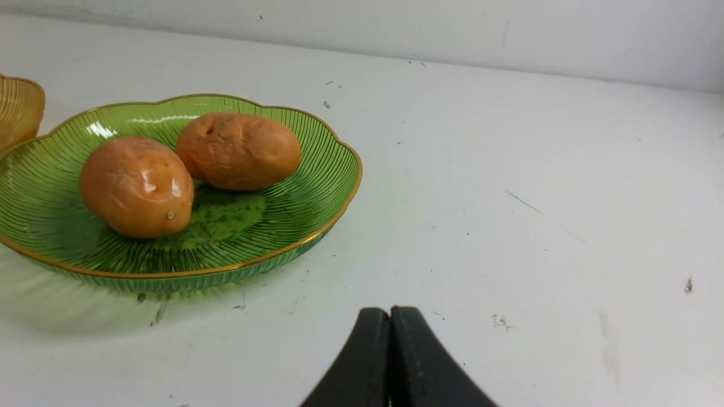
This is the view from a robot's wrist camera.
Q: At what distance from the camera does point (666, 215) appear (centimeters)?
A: 45.3 cm
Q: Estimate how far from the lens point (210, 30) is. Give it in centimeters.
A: 76.0 cm
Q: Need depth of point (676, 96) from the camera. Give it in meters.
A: 0.718 m
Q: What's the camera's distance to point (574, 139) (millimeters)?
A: 571 mm
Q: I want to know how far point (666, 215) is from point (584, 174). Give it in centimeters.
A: 8.1 cm
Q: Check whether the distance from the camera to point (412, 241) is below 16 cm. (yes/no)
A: no
